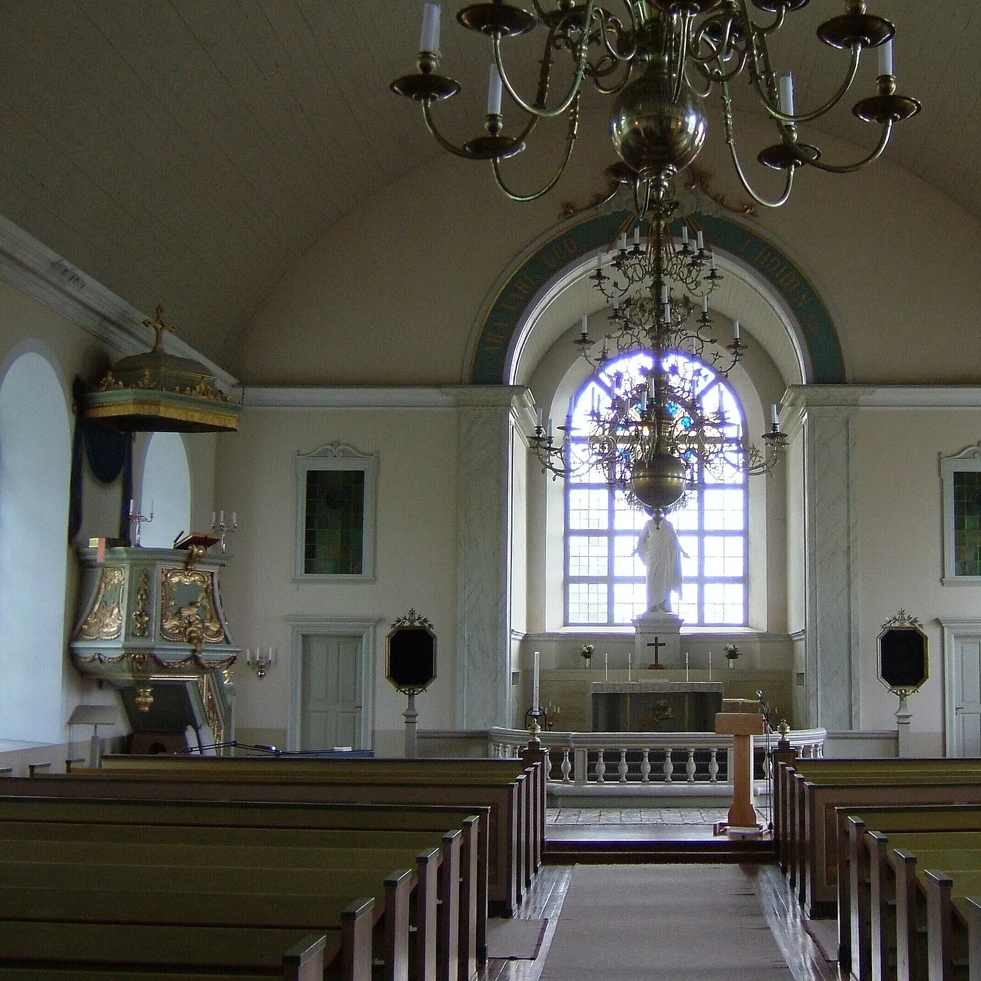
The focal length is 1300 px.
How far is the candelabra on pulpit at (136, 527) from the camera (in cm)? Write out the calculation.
Edge pixels: (140, 512), (140, 546)
Real size ≈ 30.4 cm
Size in the image = 546 - 512 = 34 px
Distance from the camera = focal length * real size / size in the image = 1300 * 30.4 / 34 = 1162.4 cm
